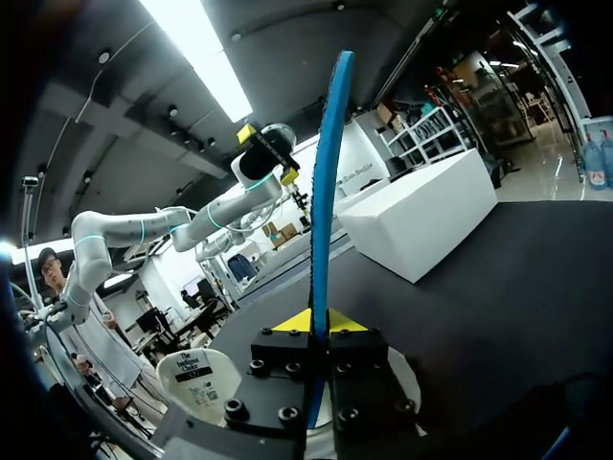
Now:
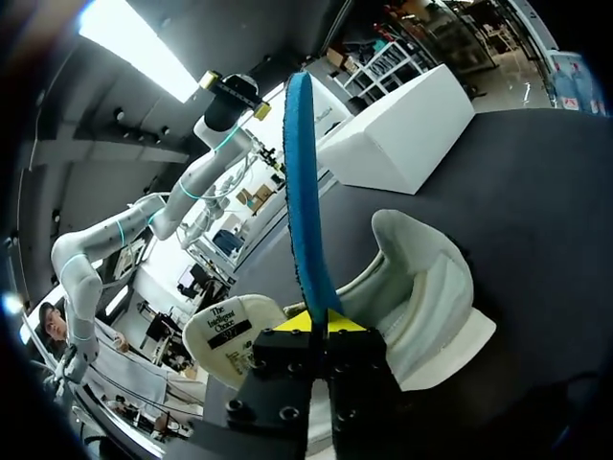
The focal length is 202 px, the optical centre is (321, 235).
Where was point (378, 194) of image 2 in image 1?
[385, 273]
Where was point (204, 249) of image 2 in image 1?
[217, 268]
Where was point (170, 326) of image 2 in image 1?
[162, 324]
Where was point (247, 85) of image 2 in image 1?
[284, 142]
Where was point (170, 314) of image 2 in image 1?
[165, 313]
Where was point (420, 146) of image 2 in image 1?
[430, 237]
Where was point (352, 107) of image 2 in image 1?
[392, 167]
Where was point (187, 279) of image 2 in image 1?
[192, 288]
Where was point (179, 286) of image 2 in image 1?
[183, 291]
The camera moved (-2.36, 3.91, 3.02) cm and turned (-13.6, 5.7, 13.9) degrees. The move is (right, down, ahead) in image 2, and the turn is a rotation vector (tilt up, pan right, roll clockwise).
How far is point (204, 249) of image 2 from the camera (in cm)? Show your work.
Same point in image 1: (217, 268)
Lens distortion: too large to triangulate
Depth by eye ≈ 181.1 cm
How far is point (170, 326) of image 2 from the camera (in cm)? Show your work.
Same point in image 1: (162, 324)
Lens distortion: too large to triangulate
Depth by eye ≈ 285.7 cm
